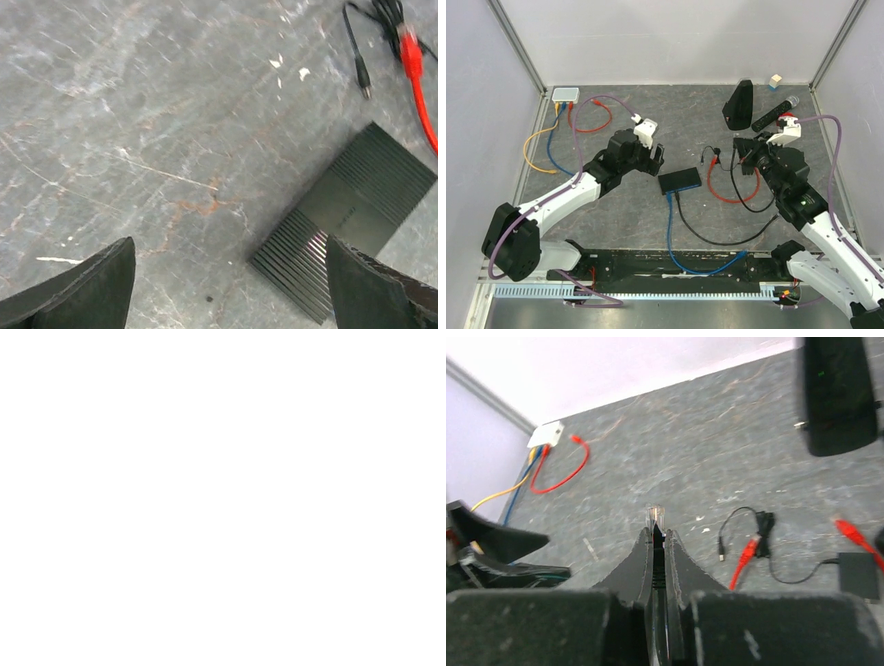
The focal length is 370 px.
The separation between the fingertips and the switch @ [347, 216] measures 0.142 m.
